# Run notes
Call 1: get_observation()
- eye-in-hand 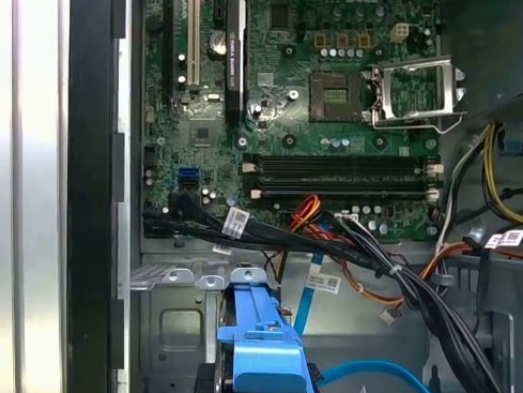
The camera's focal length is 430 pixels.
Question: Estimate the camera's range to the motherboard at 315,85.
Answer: 36.2 cm

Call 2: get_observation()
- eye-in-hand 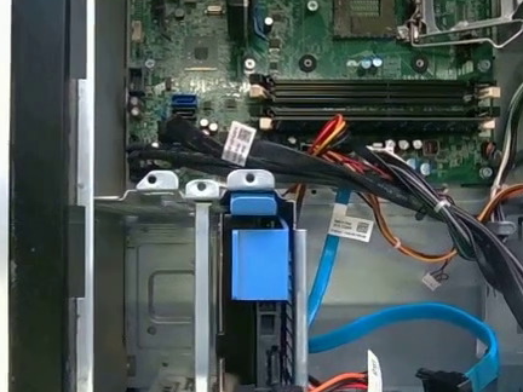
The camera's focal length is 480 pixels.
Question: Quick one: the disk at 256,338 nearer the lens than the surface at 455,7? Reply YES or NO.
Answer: YES

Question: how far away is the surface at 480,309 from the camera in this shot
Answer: 33.8 cm

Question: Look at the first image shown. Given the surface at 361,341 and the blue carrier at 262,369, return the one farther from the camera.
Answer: the surface at 361,341

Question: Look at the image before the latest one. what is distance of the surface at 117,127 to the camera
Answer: 19.4 cm

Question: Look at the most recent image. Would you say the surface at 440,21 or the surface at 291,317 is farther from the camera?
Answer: the surface at 440,21

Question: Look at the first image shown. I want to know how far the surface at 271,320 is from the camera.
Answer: 14.5 cm

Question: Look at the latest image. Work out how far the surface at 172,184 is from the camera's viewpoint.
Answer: 17.5 cm

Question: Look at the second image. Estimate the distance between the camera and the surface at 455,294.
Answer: 33.9 cm

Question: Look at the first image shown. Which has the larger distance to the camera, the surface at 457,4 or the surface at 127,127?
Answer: the surface at 457,4

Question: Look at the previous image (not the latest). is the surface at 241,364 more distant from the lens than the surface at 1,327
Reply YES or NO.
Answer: NO

